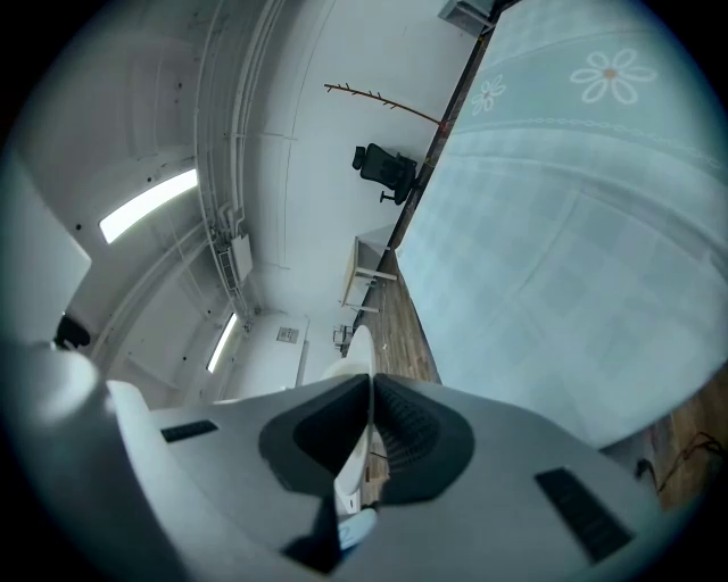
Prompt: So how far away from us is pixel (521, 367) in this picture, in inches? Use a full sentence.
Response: The distance from the camera to pixel (521, 367) is 7.3 inches.

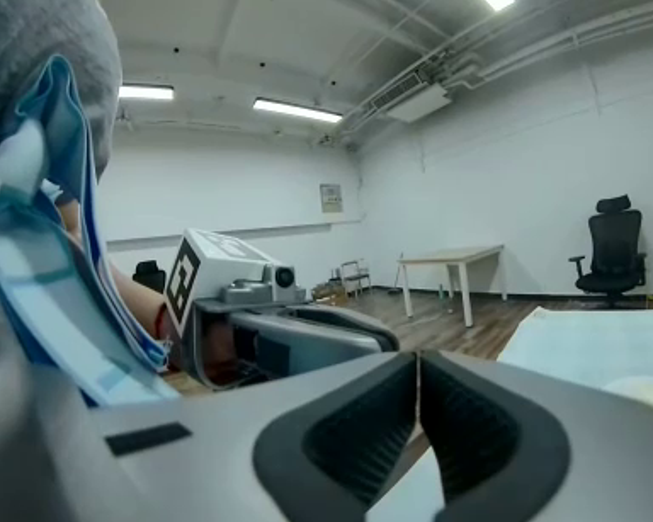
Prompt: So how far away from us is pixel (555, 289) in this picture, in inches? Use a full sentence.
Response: The distance from the camera to pixel (555, 289) is 82.1 inches.

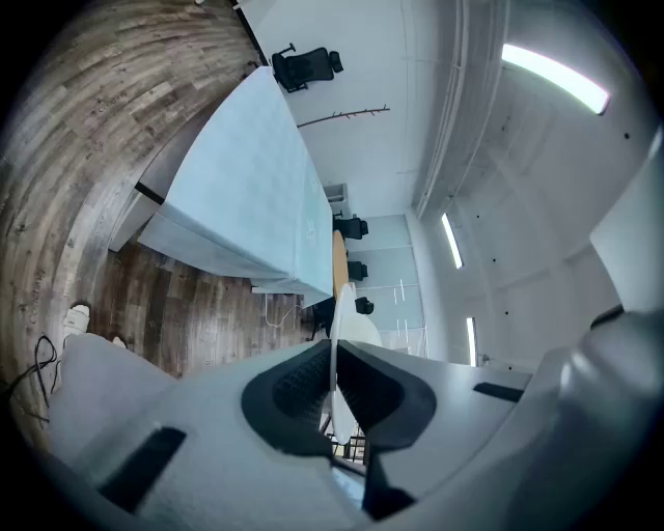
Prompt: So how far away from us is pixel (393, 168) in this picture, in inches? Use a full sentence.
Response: The distance from the camera to pixel (393, 168) is 126.6 inches.

